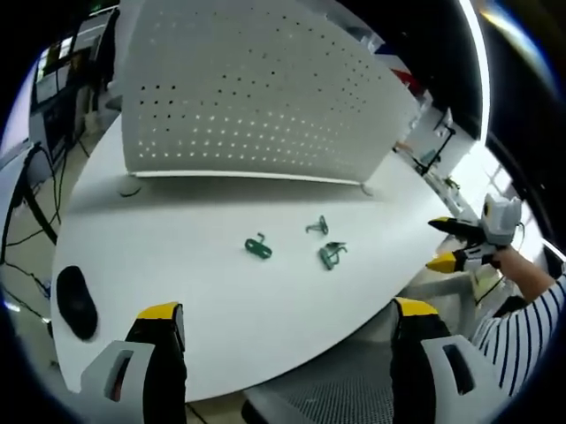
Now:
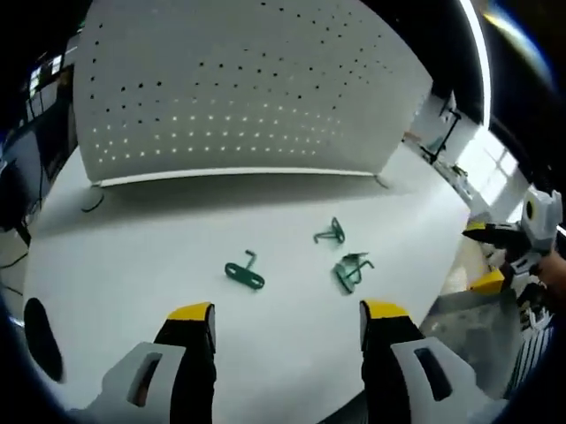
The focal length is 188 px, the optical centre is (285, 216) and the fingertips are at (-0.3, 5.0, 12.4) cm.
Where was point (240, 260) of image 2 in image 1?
[255, 238]
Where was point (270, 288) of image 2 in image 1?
[274, 259]
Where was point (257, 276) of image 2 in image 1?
[267, 248]
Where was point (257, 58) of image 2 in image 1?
[272, 78]
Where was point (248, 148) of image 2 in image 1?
[260, 154]
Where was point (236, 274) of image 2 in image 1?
[253, 247]
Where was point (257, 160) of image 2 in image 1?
[266, 165]
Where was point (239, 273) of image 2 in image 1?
[255, 246]
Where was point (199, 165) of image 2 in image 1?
[220, 167]
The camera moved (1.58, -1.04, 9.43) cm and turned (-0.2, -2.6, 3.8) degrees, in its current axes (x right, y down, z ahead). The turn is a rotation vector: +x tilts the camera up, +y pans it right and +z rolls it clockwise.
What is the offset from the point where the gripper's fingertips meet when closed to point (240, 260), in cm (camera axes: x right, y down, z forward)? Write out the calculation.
Match in image 1: (255, 238)
Lens distortion: too large to triangulate
Depth ≈ 21.1 cm
Right of the camera ≈ -5.2 cm
Down from the camera ≈ 5.2 cm
From the fingertips = (right, down, depth) - fingertips = (-5.2, 5.2, 21.1) - (-0.3, 5.0, 12.4) = (-4.9, 0.2, 8.7) cm
Would the fingertips close on that exact spot? no
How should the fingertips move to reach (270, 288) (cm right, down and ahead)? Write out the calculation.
Match in image 1: (274, 259)
Lens distortion: too large to triangulate
Depth ≈ 19.9 cm
Right of the camera ≈ -1.7 cm
Down from the camera ≈ 8.1 cm
From the fingertips = (right, down, depth) - fingertips = (-1.7, 8.1, 19.9) - (-0.3, 5.0, 12.4) = (-1.4, 3.1, 7.5) cm
Would the fingertips close on that exact spot? no
